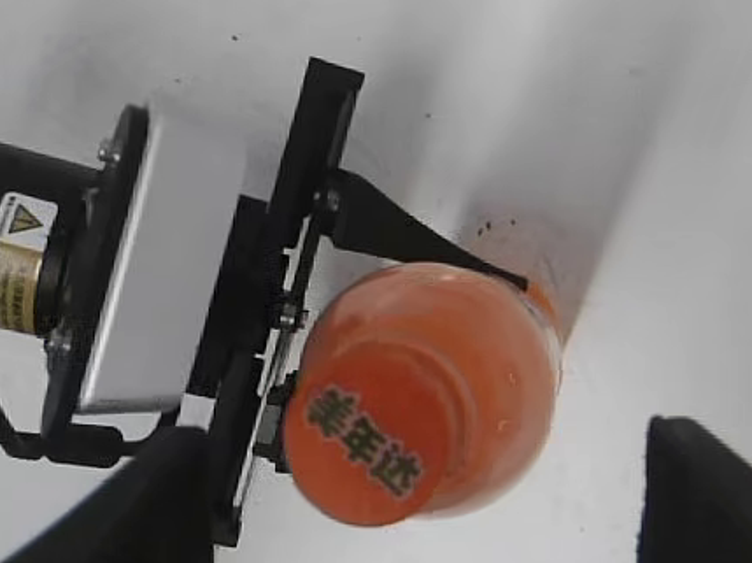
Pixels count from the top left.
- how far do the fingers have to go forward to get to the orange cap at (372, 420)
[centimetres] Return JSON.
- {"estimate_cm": 2.2}
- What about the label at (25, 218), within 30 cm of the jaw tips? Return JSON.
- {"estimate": true}
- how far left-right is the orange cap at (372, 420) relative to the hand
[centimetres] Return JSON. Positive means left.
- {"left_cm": 0.9}
